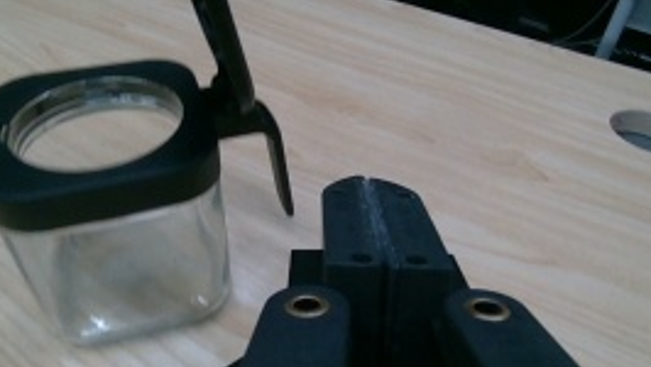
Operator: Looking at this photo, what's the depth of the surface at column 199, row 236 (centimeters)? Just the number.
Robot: 18.2
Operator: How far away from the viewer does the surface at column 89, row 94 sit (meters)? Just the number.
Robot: 0.197
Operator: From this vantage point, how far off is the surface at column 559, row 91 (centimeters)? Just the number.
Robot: 37.0
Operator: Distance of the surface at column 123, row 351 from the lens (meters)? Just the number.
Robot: 0.201
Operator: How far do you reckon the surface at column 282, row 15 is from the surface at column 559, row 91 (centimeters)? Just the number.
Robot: 21.9
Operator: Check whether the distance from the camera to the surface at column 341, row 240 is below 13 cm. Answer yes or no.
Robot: yes
